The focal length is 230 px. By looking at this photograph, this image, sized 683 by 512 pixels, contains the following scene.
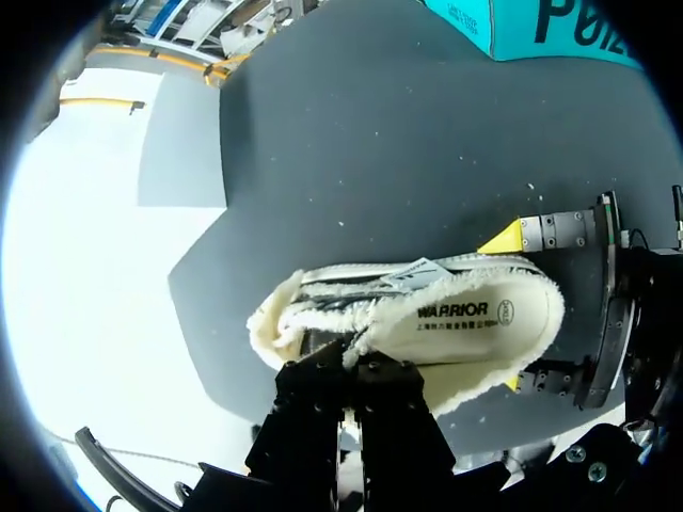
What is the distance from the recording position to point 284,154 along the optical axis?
0.216 meters

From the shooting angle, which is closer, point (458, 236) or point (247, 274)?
point (458, 236)

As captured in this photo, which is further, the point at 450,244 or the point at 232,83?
the point at 232,83

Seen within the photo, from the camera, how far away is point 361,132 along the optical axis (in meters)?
0.178

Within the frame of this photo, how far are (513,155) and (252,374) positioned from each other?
405 millimetres

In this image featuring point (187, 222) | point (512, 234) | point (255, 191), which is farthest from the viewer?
point (187, 222)

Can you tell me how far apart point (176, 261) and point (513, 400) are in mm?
566

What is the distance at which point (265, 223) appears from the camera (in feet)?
0.776

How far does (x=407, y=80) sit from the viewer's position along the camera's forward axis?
5.96 inches

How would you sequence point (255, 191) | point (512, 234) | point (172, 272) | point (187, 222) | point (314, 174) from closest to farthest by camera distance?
point (512, 234) < point (314, 174) < point (255, 191) < point (187, 222) < point (172, 272)

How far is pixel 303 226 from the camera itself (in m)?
0.214

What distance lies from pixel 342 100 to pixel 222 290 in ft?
0.944

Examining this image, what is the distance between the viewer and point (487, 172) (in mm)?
138

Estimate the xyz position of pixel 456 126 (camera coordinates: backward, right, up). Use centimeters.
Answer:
(-14.3, 8.7, 10.9)

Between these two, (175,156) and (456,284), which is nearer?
(456,284)

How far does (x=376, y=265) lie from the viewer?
0.183 meters

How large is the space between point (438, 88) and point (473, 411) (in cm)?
29.9

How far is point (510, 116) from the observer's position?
119 mm

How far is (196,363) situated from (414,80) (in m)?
0.613

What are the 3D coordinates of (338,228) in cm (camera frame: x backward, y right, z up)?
(-19.9, -0.8, 2.9)

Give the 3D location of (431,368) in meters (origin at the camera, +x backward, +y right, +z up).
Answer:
(-0.130, 0.055, -0.070)

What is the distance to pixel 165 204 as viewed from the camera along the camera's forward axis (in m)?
0.205

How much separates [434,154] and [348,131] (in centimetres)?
8.2
